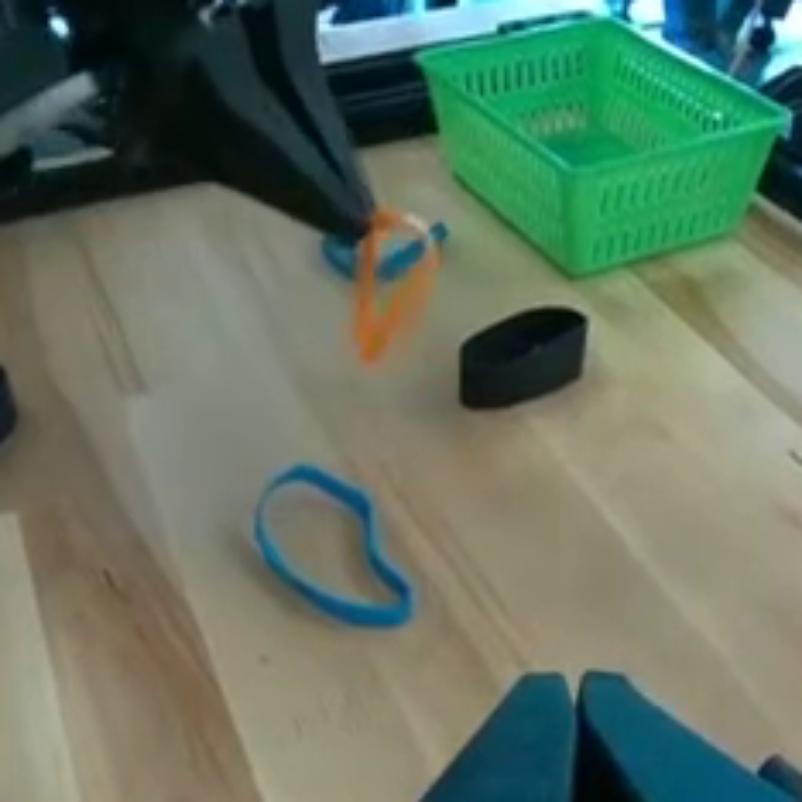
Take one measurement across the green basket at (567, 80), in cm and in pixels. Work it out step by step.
Real size ≈ 14.3 cm
Edges: (458, 174), (764, 98)
Size in pixels = √((764 − 458)² + (174 − 98)²) = 315 px
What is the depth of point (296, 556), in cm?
35.8
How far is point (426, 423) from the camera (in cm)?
40.8
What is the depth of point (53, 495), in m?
0.38
